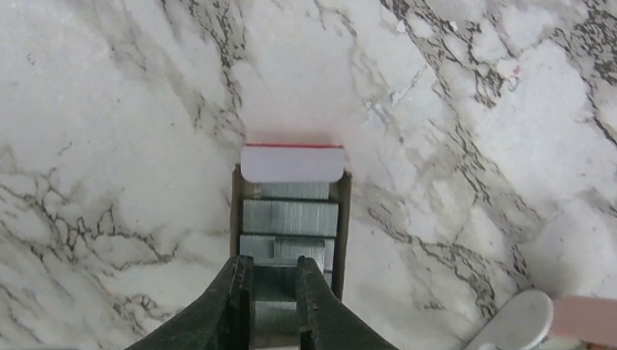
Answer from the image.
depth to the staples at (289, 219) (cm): 17.1
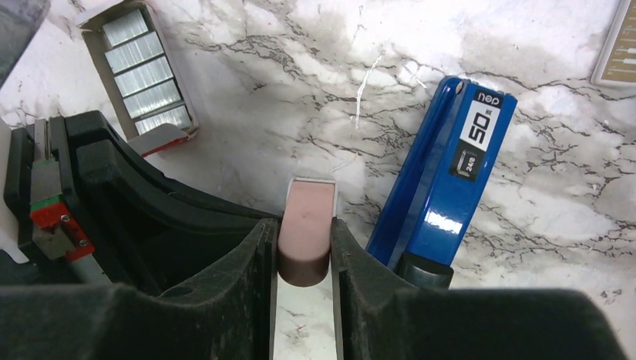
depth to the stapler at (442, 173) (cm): 14.8
